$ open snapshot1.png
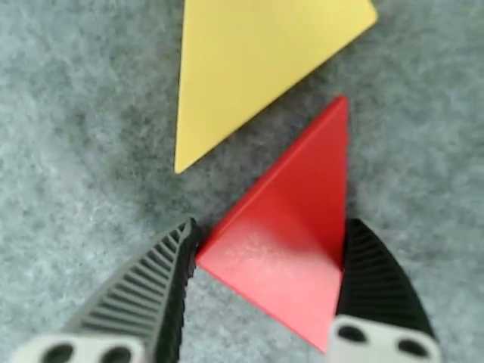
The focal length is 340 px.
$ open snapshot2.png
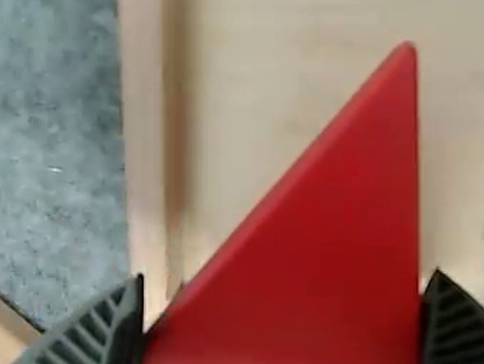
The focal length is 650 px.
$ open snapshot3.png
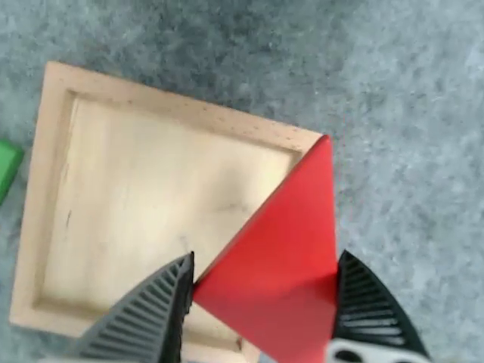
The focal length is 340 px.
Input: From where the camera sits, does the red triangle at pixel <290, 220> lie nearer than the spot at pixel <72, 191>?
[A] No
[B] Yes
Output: B
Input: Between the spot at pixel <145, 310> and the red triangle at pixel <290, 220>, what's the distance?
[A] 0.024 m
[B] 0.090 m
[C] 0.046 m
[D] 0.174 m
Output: C
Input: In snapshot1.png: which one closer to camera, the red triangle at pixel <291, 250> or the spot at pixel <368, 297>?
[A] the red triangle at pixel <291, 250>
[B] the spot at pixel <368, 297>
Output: B
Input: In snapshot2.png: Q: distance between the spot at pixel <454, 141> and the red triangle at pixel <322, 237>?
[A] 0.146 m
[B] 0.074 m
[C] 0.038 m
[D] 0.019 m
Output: C
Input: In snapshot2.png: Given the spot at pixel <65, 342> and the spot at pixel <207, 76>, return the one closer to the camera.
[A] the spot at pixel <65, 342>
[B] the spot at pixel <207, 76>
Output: A
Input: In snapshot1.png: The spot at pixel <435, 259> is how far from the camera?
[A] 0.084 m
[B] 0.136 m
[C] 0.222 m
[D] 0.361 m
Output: B
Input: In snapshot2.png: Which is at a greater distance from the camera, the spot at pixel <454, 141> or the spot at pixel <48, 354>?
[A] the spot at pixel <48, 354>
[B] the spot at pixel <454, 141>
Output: B
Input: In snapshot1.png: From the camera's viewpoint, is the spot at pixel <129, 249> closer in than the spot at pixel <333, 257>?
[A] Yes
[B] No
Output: B
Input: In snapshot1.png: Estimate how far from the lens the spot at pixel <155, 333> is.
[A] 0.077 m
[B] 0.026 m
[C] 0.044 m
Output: A
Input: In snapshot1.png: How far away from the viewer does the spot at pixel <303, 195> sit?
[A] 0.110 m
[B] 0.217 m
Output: A
